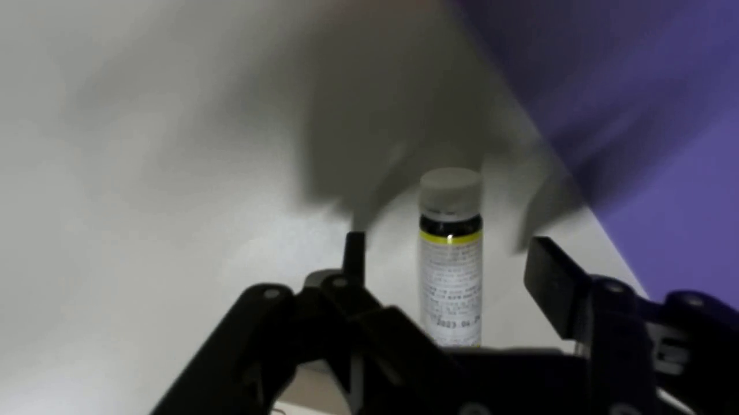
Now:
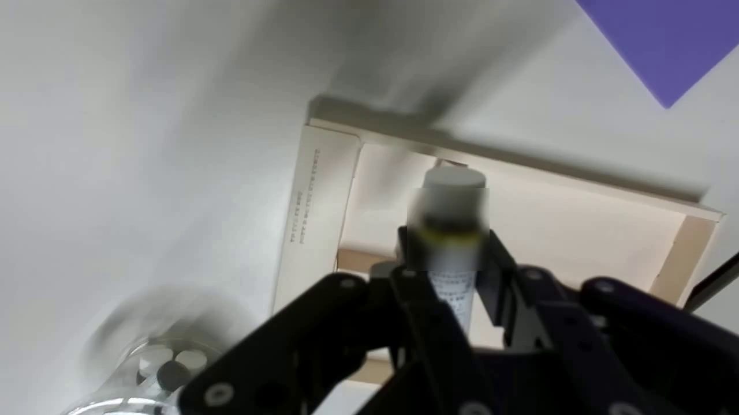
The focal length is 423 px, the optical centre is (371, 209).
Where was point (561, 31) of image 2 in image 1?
hidden
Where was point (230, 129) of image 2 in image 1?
[112, 350]
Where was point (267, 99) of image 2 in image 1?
[168, 321]
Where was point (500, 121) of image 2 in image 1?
hidden
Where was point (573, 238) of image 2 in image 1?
out of view
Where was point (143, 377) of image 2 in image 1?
out of view
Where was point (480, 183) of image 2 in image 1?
moved
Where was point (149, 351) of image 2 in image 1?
out of view
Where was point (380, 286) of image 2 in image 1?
on the gripper
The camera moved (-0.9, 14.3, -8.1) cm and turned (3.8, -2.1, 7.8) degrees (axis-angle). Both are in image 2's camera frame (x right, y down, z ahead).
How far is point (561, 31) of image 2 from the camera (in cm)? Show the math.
Match in image 1: hidden, so can't triangulate
Depth by eye ~ 26.7 cm
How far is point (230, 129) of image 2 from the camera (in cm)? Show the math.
Match in image 1: (112, 350)
Lens distortion: small
Corrected for the turn = (112, 350) rotated by (-3.8, 2.1, -7.8) degrees = (150, 412)
Shift in y = 412 - 129 = 283 px
Pixels from centre = 412 - 209 = 203 px
Depth = (focal length * move down - pixels from centre * move ahead) / shift = (423 * 14.3 - 203 * (-8.1)) / 283 = (6048.9 - (-1644.3)) / 283 = 7693.2 / 283 = 27.2 cm
